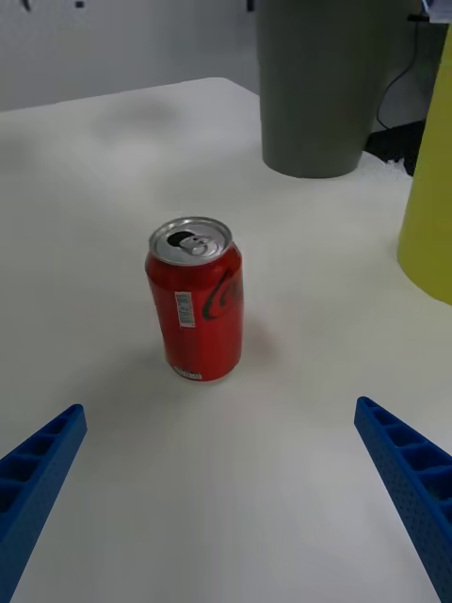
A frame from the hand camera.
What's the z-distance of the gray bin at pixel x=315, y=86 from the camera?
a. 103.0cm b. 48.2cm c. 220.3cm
b

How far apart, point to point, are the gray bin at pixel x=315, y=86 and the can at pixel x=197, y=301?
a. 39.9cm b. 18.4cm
a

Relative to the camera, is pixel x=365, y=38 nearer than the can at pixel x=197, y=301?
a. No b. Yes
a

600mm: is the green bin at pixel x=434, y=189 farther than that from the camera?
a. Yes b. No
b

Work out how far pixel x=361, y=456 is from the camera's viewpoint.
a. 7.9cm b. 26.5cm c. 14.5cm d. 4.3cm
b

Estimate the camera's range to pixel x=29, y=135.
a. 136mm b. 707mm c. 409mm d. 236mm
b

